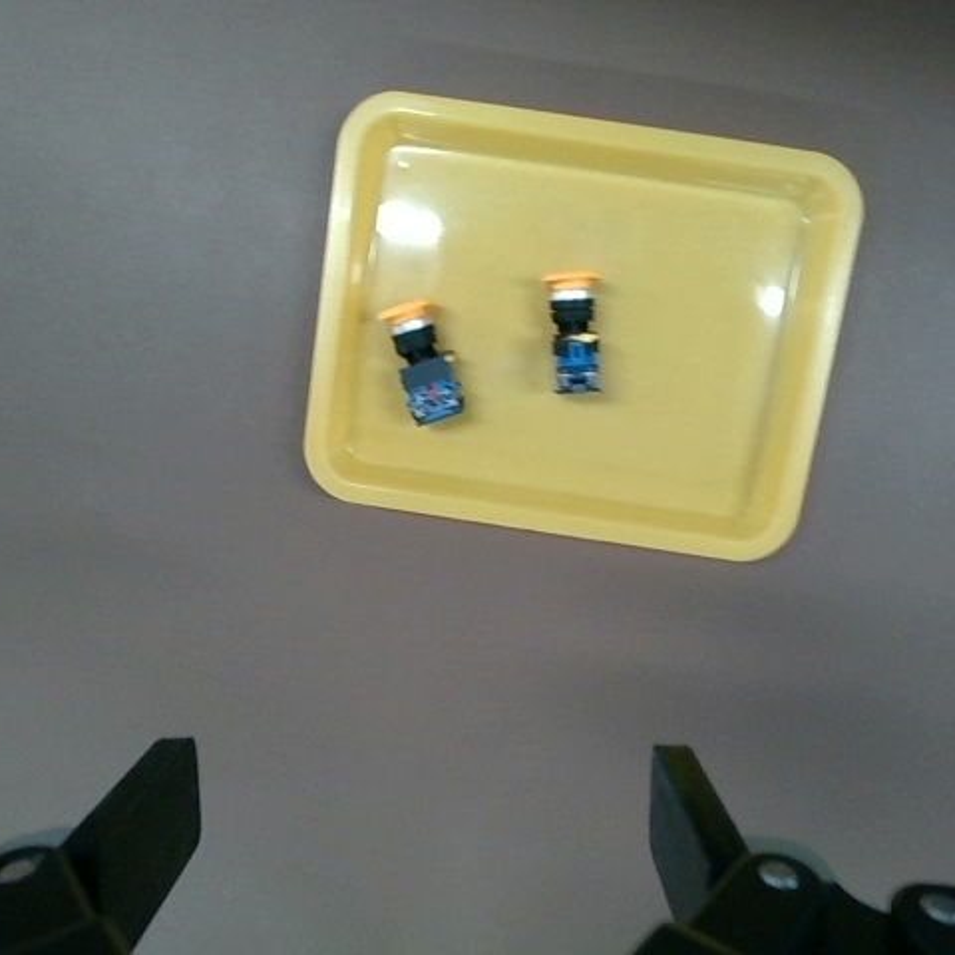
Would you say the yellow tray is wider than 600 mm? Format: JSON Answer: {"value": false}
